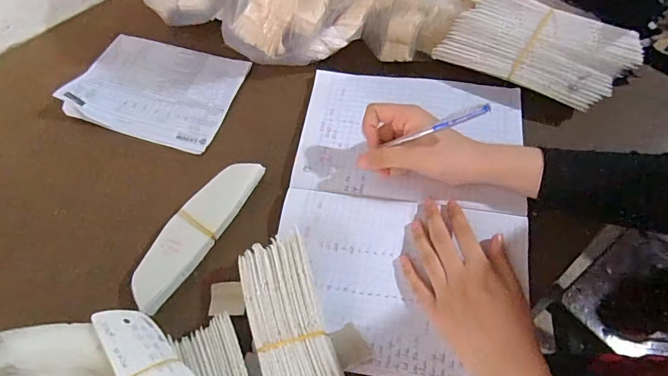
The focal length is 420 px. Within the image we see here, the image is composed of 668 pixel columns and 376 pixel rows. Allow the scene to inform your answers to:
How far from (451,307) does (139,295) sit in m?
0.29

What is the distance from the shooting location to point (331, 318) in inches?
15.60

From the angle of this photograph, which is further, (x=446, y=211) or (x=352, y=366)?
(x=446, y=211)

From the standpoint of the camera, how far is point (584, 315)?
648 millimetres

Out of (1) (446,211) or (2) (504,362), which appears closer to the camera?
(2) (504,362)

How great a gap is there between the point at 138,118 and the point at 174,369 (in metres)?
0.32

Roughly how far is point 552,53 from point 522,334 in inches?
12.12

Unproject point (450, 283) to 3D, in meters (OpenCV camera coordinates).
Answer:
(0.106, 0.087, 0.382)

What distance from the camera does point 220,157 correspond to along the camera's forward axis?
0.49m

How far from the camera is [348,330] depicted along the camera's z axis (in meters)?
0.39

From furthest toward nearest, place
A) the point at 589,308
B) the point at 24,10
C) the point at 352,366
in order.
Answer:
1. the point at 589,308
2. the point at 24,10
3. the point at 352,366

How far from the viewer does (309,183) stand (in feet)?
1.50

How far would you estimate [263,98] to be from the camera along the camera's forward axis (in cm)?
52.8

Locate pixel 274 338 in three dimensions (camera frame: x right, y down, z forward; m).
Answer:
(-0.049, 0.124, 0.345)

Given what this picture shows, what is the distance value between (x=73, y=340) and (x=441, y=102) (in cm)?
44.0

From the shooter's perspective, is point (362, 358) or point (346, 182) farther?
point (346, 182)

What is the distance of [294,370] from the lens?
0.33m

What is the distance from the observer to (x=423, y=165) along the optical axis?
0.41 m

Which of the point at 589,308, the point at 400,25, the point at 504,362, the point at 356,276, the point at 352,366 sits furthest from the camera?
the point at 589,308

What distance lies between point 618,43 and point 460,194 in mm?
235

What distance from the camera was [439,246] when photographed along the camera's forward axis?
404 millimetres

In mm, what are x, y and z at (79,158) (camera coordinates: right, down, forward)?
(-305, -35, 504)

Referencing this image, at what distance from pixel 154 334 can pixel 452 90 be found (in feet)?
1.34
